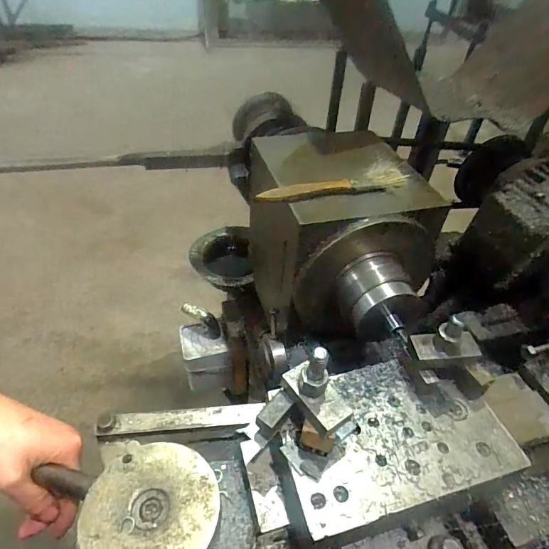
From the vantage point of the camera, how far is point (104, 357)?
1487 mm

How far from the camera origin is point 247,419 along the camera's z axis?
34.5 centimetres

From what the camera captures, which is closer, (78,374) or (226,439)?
(226,439)

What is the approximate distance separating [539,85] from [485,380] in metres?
0.437

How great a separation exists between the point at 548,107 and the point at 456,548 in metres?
0.545

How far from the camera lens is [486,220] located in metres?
0.545

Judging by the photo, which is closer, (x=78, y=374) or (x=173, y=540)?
(x=173, y=540)

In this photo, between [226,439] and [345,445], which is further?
[226,439]

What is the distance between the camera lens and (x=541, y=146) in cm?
59.2

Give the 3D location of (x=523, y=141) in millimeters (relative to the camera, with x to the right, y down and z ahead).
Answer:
(368, -197, 592)

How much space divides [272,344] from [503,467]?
9.86 inches

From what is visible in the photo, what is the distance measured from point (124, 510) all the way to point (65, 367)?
1.339 metres

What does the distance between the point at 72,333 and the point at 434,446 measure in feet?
5.104

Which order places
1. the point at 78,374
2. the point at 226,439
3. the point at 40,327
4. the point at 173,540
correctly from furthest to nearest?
the point at 40,327 → the point at 78,374 → the point at 226,439 → the point at 173,540

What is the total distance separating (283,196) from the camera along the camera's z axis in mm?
368

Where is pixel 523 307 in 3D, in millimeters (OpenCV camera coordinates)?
(363, 48, 583)

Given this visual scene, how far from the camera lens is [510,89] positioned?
0.576m

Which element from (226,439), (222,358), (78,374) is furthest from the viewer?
(78,374)

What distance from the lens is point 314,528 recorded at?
26.9 cm

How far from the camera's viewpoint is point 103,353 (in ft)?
4.920

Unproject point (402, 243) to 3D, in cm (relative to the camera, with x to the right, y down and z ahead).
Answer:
(12.6, -3.0, 39.5)

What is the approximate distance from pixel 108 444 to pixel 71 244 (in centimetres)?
191.1

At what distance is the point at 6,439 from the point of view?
1.031 ft
